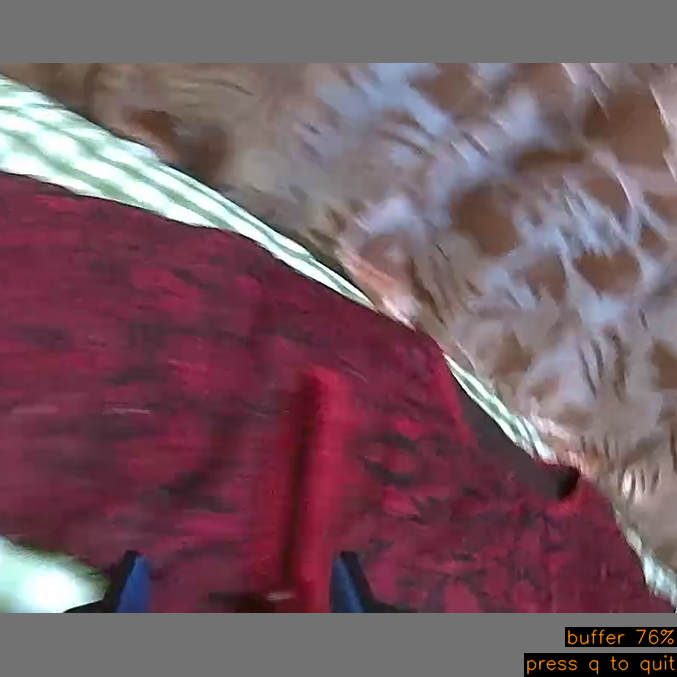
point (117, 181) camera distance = 23.0cm
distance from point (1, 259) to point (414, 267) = 23.0cm
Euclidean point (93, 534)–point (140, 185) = 18.3cm
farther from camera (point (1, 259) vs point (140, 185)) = point (140, 185)
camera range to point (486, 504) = 22.9cm
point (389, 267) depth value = 31.8cm
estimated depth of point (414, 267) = 31.5cm
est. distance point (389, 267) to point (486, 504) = 15.4cm
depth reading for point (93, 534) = 11.9cm
